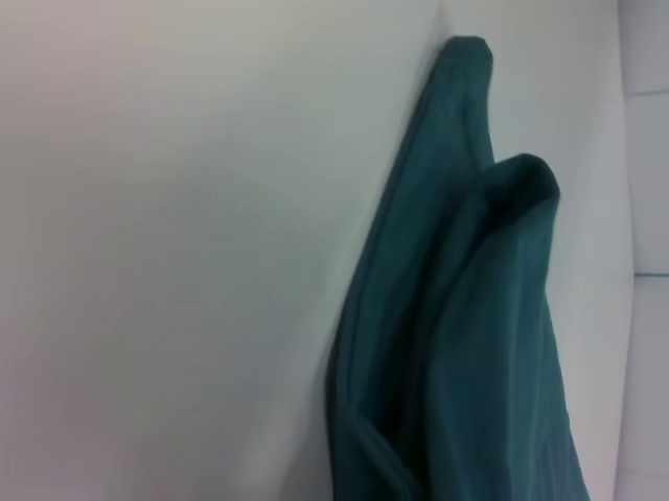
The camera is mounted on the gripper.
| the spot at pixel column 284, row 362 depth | 6.1 in |
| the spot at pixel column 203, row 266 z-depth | 5.1 in |
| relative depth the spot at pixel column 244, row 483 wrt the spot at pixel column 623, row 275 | -31.9 in |
